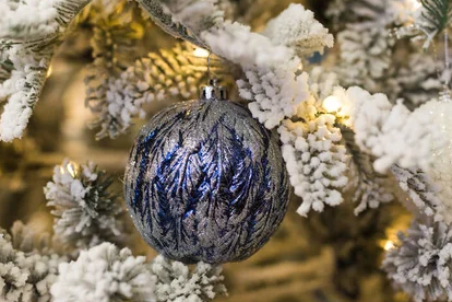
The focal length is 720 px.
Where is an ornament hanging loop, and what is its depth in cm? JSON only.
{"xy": [447, 72], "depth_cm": 44.5}
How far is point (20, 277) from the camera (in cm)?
40.2
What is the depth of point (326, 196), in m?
0.370
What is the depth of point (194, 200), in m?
0.378
